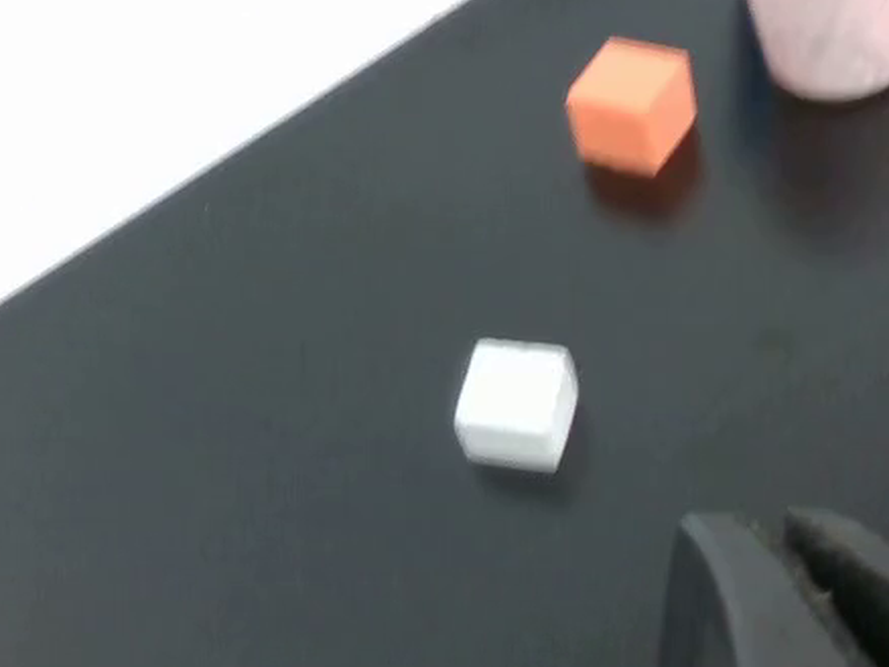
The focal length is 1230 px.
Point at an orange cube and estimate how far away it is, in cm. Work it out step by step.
Location: (632, 102)
Edges: (618, 172), (644, 43)
Apparent size = √((644 − 618)² + (172 − 43)²) = 132 px
Real size ≈ 5.6 cm
Depth = focal length × real size ÷ apparent size = 1230 × 5.6 ÷ 132 = 52.2 cm
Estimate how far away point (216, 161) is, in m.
0.636
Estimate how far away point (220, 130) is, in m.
0.626
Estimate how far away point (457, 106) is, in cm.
59.9
